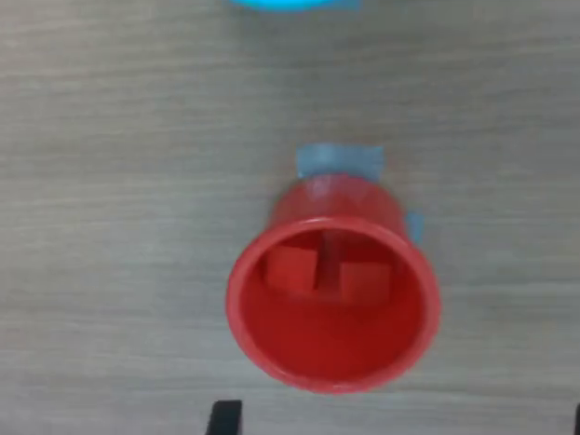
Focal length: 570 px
[request] Say which is more distant from the camera: the point at (161, 198) or the point at (248, 292).
[reply] The point at (161, 198).
[request] Say which is more distant from the camera: the point at (164, 271) or the point at (67, 91).
[reply] The point at (164, 271).
[request] how far apart the point at (161, 198) and the red cup @ (333, 304)
No need to be exact.
[reply] 113 millimeters.
[request] Depth of the red cup @ (333, 304) from the viewer? No need to be exact.
[reply] 322 millimeters.
[request] need distance the point at (139, 189) to the point at (164, 271)
No need to be exact.
[reply] 54 millimeters.
[request] The point at (139, 189): less than 540 millimeters from camera?
[reply] Yes.
[request] In this picture, how far from the camera is the point at (46, 93)? No need to be exact.
[reply] 294 millimeters.
